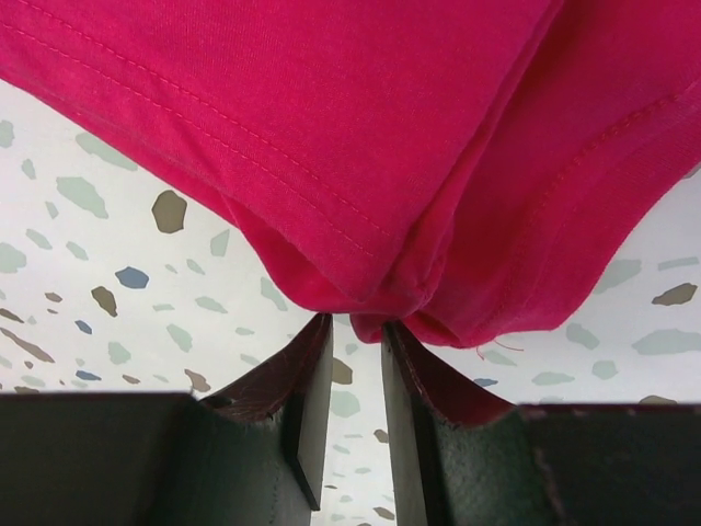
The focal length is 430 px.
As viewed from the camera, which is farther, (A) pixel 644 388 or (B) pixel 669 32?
(A) pixel 644 388

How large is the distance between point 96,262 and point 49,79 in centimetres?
8.9

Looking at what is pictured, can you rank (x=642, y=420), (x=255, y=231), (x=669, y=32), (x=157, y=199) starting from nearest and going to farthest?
(x=642, y=420) < (x=669, y=32) < (x=255, y=231) < (x=157, y=199)

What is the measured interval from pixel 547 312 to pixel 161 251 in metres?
0.141

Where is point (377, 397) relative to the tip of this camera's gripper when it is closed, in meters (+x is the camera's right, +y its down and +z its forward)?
(0.010, 0.043, 0.057)

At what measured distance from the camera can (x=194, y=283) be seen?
176mm

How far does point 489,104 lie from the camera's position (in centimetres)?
8.4

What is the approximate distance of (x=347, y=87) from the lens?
8.8 cm

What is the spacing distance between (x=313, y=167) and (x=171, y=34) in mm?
42

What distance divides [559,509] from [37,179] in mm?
187

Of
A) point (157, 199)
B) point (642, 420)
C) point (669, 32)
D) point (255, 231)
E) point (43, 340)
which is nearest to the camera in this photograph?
point (642, 420)

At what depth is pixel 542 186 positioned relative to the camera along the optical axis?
0.113m

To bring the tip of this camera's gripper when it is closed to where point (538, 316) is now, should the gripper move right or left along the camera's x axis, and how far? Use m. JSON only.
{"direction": "right", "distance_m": 0.058}

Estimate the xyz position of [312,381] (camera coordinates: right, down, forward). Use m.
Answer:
(-0.011, 0.026, 0.100)

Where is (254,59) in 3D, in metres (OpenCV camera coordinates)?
(-0.022, -0.045, 0.091)

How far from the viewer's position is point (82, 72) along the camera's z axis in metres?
0.104

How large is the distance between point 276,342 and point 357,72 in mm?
133

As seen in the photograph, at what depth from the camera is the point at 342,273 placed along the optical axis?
10.5cm

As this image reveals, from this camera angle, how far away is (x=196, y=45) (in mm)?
94

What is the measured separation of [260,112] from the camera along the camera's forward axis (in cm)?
9.7

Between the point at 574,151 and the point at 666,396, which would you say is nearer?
the point at 574,151

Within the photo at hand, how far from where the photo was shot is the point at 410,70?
0.273 ft

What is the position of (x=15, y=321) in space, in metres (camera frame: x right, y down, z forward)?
(-0.177, 0.027, 0.220)

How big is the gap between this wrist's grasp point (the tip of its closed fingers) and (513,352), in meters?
0.067

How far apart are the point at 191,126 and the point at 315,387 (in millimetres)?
71

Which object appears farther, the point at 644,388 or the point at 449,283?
the point at 644,388

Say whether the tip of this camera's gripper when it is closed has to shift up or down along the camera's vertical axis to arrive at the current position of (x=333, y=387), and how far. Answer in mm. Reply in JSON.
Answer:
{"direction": "down", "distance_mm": 39}
